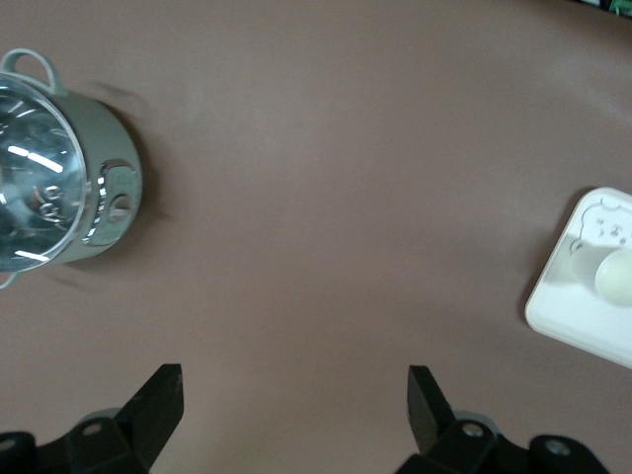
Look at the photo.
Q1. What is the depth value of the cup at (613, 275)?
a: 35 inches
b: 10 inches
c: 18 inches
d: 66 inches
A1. c

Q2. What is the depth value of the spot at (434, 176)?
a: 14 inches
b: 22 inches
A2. b

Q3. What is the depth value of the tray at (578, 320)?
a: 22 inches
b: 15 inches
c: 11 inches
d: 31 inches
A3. a

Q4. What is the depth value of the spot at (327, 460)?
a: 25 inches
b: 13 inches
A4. a

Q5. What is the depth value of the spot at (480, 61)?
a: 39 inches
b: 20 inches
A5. b

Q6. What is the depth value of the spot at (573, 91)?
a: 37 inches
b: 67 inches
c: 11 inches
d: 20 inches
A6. d

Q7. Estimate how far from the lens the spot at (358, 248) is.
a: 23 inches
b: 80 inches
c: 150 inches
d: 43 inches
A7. a

